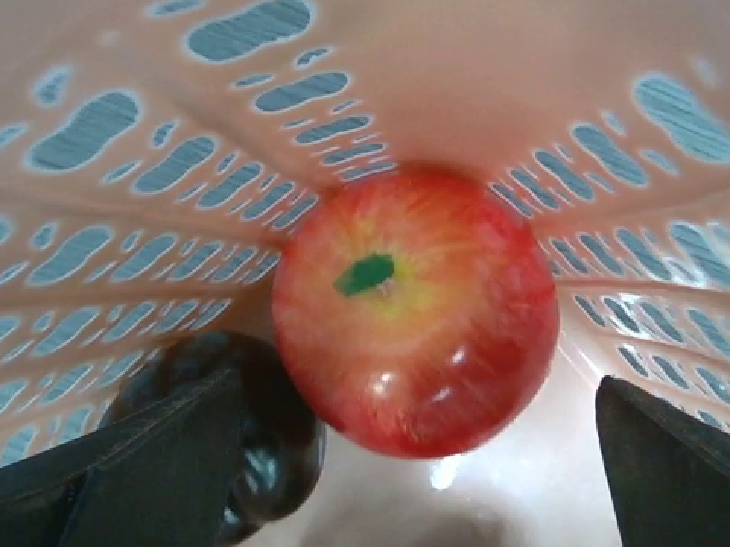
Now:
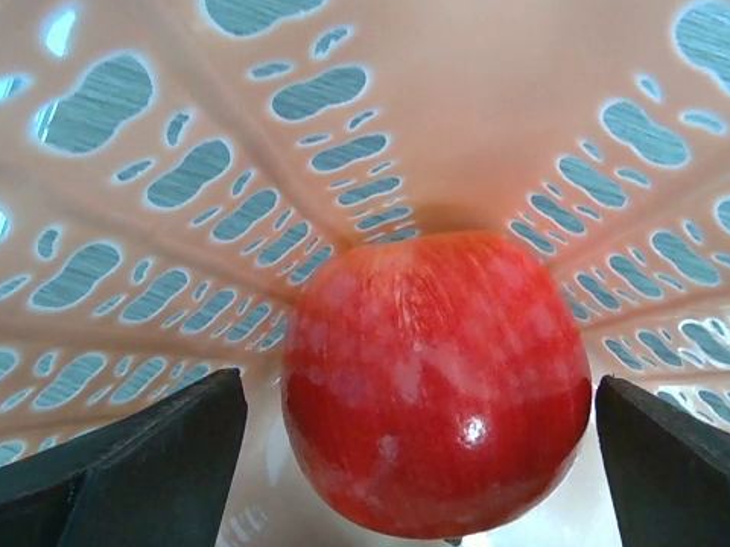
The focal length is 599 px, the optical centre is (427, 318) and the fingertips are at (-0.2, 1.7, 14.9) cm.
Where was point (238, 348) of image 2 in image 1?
[224, 285]
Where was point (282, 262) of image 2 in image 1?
[267, 213]
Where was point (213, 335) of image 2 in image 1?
[200, 277]
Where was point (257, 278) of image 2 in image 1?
[243, 230]
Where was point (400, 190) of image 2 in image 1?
[384, 152]
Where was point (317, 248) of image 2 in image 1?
[301, 198]
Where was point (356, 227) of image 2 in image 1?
[341, 178]
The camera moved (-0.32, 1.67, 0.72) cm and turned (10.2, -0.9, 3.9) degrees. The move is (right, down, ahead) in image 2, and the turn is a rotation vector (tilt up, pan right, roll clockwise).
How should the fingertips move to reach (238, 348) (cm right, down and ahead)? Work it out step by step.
Same point in image 1: (224, 285)
Lens distortion: small
Corrected for the turn = (224, 285) rotated by (-10.2, 0.9, -3.9) degrees = (235, 406)
Disparity in y = 406 - 348 = 58 px
Pixels from centre = 406 - 318 = 88 px
Depth = (focal length · move down - pixels from centre · move ahead) / disparity = (599 · 1.67 - 88 · 0.72) / 58 = (1000.33 - 63.36) / 58 = 936.97 / 58 = 16.2 cm
Right of the camera = (x - centre x) · depth / focal length = (238 - 427) · 16.2 / 599 = -5.1 cm
Down from the camera = (y - centre y) · depth / focal length = (348 - 318) · 16.2 / 599 = 0.8 cm
From the fingertips = (right, down, depth) - fingertips = (-5.1, 0.8, 16.2) - (-0.2, 1.7, 14.9) = (-4.9, -0.9, 1.3) cm
Is that point where the fingertips would close? maybe
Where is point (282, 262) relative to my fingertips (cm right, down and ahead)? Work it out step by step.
Same point in image 1: (267, 213)
Lens distortion: small
Corrected for the turn = (267, 213) rotated by (-10.2, 0.9, -3.9) degrees = (276, 331)
Disparity in y = 331 - 262 = 69 px
Pixels from centre = 331 - 318 = 13 px
Depth = (focal length · move down - pixels from centre · move ahead) / disparity = (599 · 1.67 - 13 · 0.72) / 69 = (1000.33 - 9.36) / 69 = 990.97 / 69 = 14.4 cm
Right of the camera = (x - centre x) · depth / focal length = (282 - 427) · 14.4 / 599 = -3.5 cm
Down from the camera = (y - centre y) · depth / focal length = (262 - 318) · 14.4 / 599 = -1.3 cm
From the fingertips = (right, down, depth) - fingertips = (-3.5, -1.3, 14.4) - (-0.2, 1.7, 14.9) = (-3.3, -3.0, -0.5) cm
Is that point where the fingertips would close? no
